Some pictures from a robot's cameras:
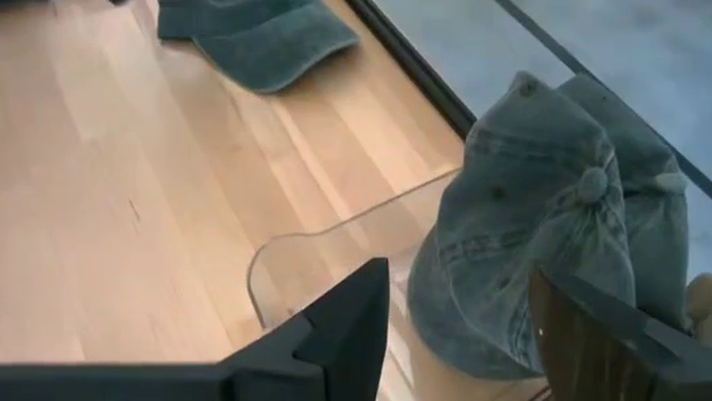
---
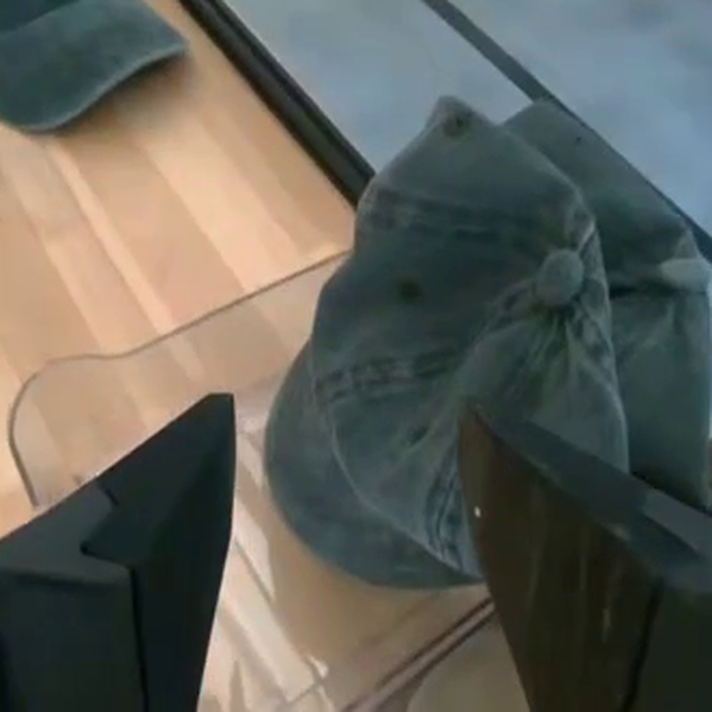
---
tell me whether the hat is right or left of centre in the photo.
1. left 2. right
2. right

